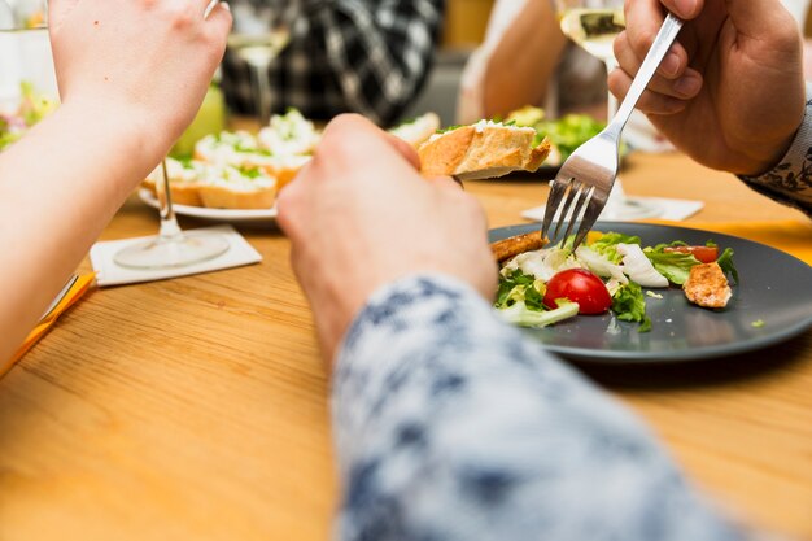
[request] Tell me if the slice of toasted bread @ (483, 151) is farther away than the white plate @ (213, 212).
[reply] no
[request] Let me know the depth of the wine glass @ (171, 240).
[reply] 89.1 cm
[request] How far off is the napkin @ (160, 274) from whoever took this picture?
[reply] 83.6 cm
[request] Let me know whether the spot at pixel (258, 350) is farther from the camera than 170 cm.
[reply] no
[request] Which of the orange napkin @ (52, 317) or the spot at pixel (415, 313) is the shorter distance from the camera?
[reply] the spot at pixel (415, 313)
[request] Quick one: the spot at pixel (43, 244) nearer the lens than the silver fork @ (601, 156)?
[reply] yes
